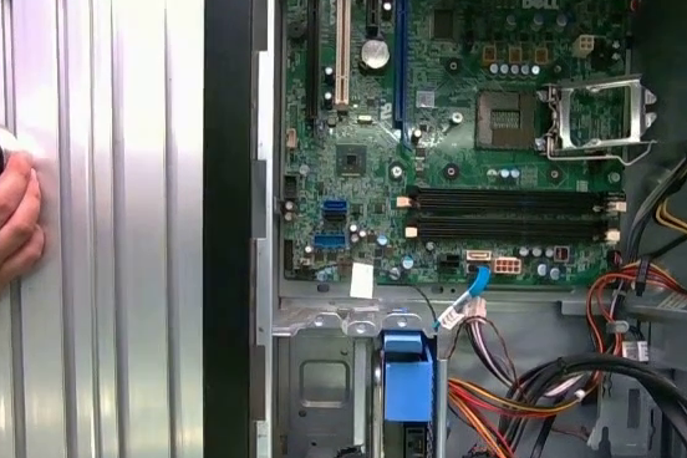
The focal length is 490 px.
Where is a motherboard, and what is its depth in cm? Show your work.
Pixel: (456, 120)
Endpoints: (285, 138), (626, 138)
Size in pixels = 626 − 285 = 341 px
Real size ≈ 24.0 cm
Distance = focal length × real size ÷ size in pixels = 490 × 24.0 ÷ 341 = 34.5 cm
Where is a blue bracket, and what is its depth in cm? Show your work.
Pixel: (408, 375)
Endpoints: (408, 331), (408, 421)
Size in pixels = 421 − 331 = 90 px
Real size ≈ 4.0 cm
Distance = focal length × real size ÷ size in pixels = 490 × 4.0 ÷ 90 = 21.8 cm
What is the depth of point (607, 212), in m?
0.343
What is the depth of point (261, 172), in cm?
20.2
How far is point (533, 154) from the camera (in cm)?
35.2
